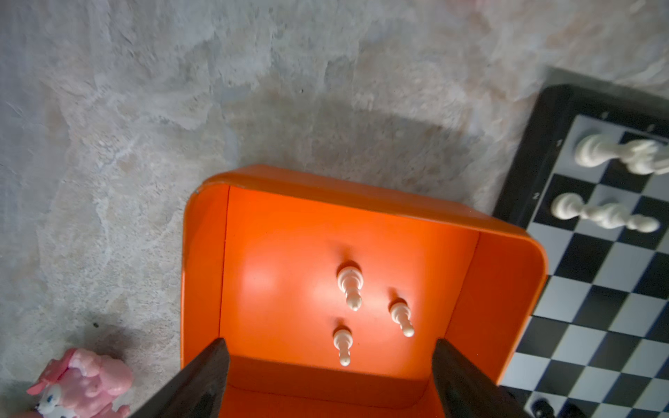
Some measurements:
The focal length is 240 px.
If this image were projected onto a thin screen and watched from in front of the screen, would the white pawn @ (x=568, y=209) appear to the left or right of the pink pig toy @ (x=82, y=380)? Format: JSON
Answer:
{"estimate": "right"}
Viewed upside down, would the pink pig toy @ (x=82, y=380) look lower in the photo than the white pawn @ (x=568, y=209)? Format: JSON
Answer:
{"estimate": "no"}
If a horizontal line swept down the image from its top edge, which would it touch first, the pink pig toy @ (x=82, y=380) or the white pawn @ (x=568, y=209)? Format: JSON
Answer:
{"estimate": "the white pawn"}
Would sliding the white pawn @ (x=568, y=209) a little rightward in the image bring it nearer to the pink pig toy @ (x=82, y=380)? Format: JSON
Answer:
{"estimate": "no"}
